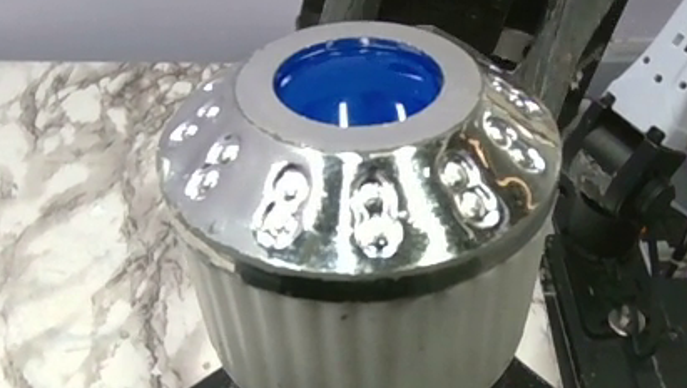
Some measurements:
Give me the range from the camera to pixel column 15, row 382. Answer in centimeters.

55.5

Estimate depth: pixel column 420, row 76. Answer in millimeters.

68

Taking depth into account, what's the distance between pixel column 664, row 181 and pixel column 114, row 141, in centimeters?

50.7

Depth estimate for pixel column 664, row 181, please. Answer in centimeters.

51.7

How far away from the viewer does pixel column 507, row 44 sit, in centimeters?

21.7

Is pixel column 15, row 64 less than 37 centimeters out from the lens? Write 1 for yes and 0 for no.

0

